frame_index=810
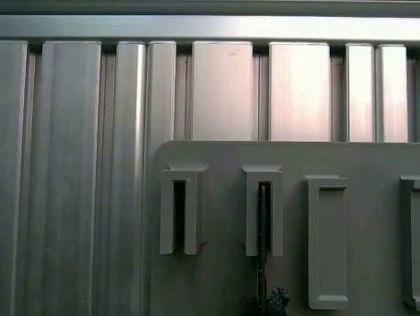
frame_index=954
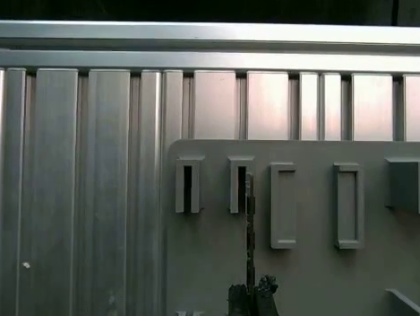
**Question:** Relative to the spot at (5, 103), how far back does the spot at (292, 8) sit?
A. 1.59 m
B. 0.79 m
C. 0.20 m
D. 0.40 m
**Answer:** B

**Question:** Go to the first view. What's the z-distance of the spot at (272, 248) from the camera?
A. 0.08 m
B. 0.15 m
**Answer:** B

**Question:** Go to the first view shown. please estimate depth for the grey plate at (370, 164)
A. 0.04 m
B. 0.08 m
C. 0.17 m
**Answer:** C

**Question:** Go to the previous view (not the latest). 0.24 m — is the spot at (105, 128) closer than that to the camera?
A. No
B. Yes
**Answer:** B

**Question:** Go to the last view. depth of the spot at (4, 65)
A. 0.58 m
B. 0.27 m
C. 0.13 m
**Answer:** B

